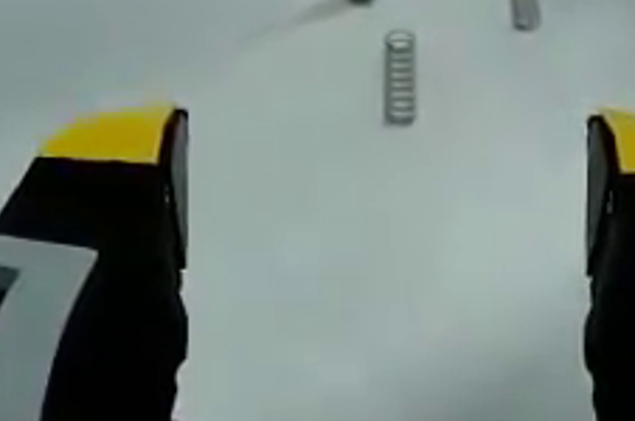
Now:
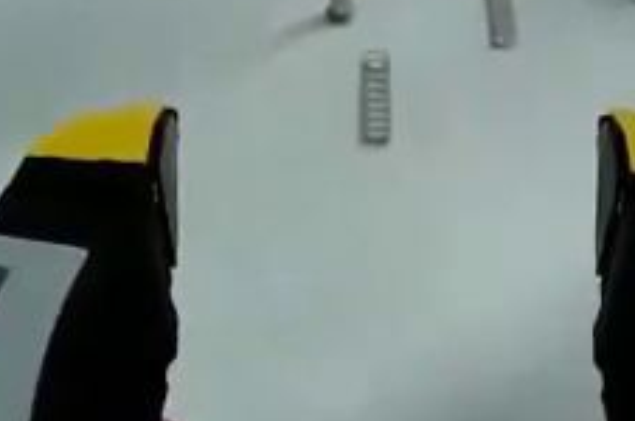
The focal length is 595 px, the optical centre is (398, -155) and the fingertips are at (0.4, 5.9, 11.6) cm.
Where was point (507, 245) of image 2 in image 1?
[527, 228]
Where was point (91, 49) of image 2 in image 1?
[105, 31]
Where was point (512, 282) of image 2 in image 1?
[520, 268]
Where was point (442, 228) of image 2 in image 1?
[463, 210]
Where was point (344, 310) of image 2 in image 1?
[362, 292]
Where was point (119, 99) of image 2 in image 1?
[131, 92]
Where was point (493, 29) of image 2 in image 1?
[516, 11]
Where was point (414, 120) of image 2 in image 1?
[436, 102]
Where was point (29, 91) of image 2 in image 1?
[40, 74]
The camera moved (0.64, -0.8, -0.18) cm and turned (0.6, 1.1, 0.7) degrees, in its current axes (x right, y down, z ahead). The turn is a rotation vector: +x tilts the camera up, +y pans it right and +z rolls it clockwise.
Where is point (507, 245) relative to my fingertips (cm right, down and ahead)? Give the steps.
Match in image 1: (527, 228)
Lens distortion: too large to triangulate
Depth by eye ≈ 21.9 cm
Right of the camera ≈ 4.9 cm
Down from the camera ≈ 17.9 cm
Offset = (right, down, depth) − fingertips = (4.9, 17.9, 21.9) − (0.4, 5.9, 11.6) = (4.5, 12.0, 10.3) cm
Between the fingers? no
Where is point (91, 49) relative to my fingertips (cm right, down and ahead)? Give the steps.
Match in image 1: (105, 31)
Lens distortion: too large to triangulate
Depth by eye ≈ 28.8 cm
Right of the camera ≈ -17.2 cm
Down from the camera ≈ 11.5 cm
Offset = (right, down, depth) − fingertips = (-17.2, 11.5, 28.8) − (0.4, 5.9, 11.6) = (-17.6, 5.6, 17.2) cm
Between the fingers? no
